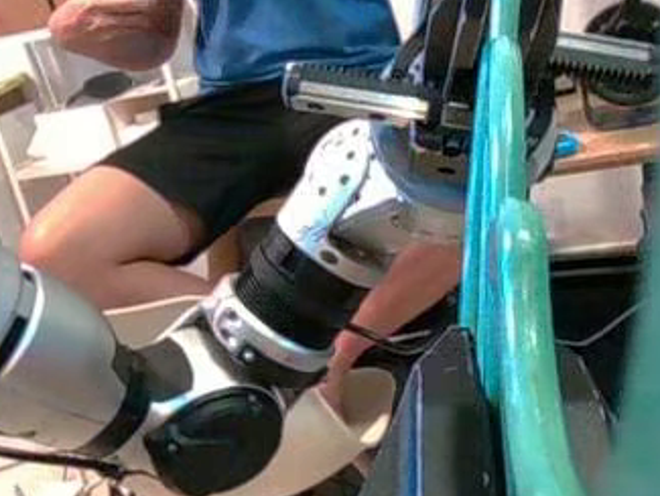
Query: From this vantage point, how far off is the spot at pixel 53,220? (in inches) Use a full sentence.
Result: The spot at pixel 53,220 appears at a camera distance of 39.5 in.
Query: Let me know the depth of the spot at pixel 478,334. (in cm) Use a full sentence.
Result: Relative to the camera, the spot at pixel 478,334 sits at a depth of 10.6 cm.
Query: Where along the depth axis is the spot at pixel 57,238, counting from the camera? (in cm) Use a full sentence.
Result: From where the picture was taken, the spot at pixel 57,238 is about 98.7 cm away.
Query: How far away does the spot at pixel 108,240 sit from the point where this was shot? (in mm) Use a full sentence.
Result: Along the camera's viewing axis, the spot at pixel 108,240 is 999 mm out.
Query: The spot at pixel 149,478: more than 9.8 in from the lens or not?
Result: yes
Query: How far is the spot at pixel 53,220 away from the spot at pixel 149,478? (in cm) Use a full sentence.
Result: The actual distance between the spot at pixel 53,220 and the spot at pixel 149,478 is close to 64.3 cm.
